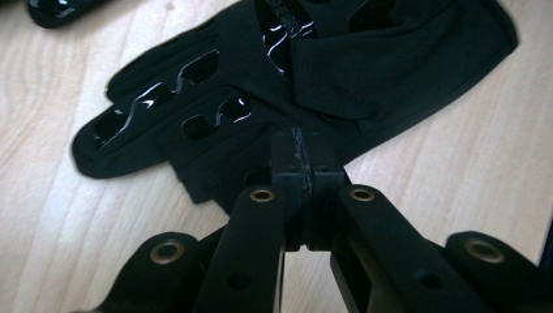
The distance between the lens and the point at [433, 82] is 15 cm.
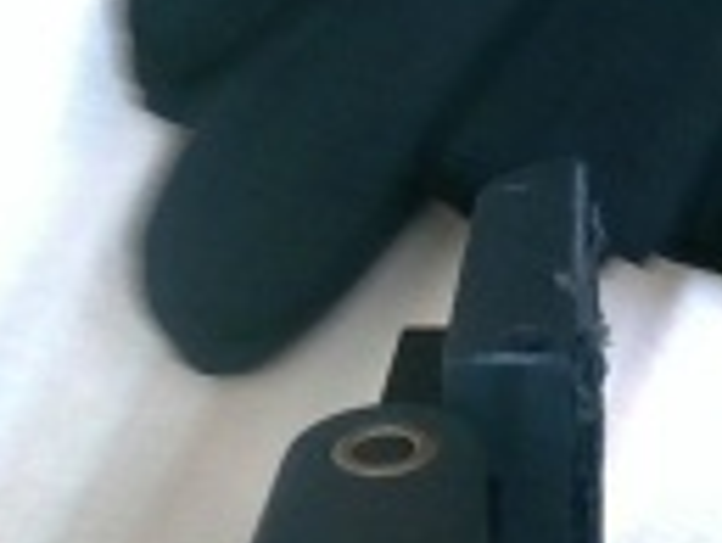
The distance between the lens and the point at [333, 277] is 16 cm.
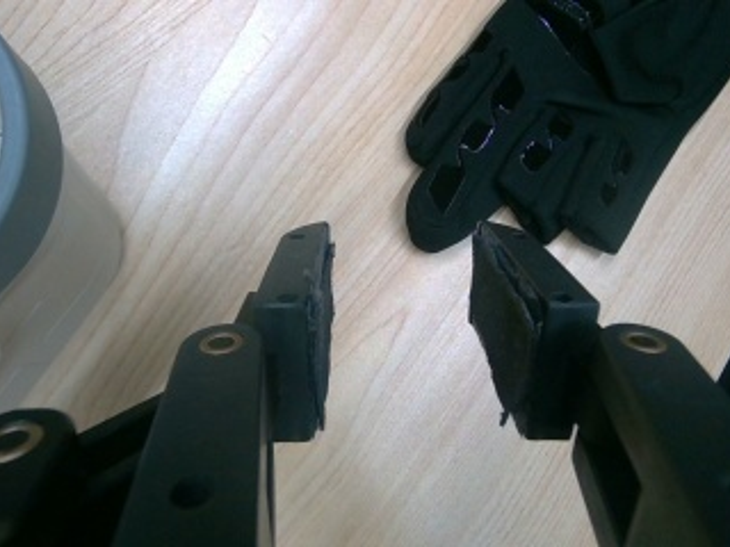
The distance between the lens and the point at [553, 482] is 19 cm.
